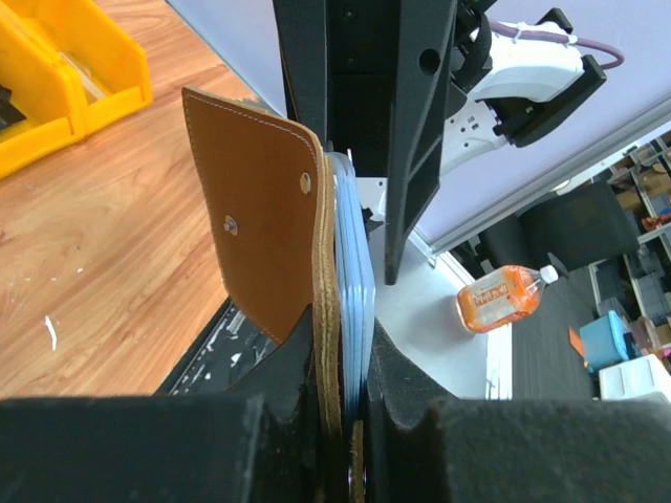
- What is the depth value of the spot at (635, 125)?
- Approx. 73.0 centimeters.
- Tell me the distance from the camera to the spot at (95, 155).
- Approx. 54.4 centimeters.
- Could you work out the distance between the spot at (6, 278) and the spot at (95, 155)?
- Approx. 18.7 centimeters.
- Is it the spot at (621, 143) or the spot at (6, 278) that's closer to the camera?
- The spot at (6, 278).
